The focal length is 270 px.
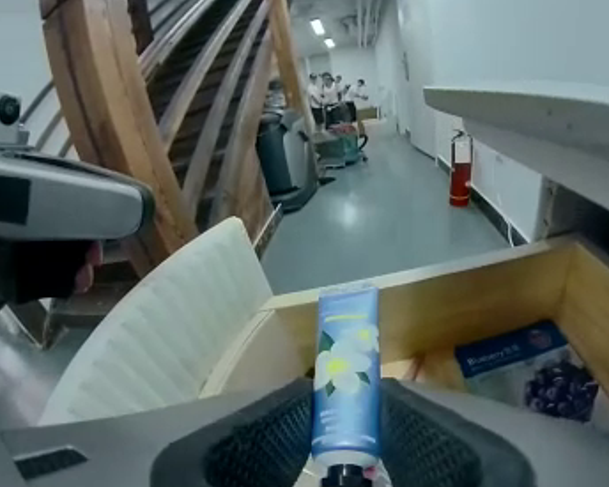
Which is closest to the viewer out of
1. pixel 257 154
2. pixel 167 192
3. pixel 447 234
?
pixel 167 192

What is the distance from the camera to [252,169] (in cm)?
164.6

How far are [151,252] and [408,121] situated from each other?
358.7 cm

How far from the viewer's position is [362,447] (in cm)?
8.6

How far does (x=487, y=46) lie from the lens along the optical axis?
0.990 meters

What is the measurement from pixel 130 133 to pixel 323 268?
1.066m

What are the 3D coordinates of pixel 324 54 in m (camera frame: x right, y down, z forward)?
(0.237, -3.070, 3.848)

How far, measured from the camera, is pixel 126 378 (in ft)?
0.392

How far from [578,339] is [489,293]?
0.364 feet

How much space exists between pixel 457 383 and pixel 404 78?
3735 mm

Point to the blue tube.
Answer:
[346, 367]

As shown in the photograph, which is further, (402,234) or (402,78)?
(402,78)

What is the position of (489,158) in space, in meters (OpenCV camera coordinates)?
(1.018, -0.491, 1.248)

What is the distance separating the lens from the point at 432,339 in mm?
217

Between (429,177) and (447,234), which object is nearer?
(447,234)

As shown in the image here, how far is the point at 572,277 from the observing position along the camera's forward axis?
167 millimetres

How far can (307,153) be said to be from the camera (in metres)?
2.257

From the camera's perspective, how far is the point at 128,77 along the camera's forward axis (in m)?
0.560
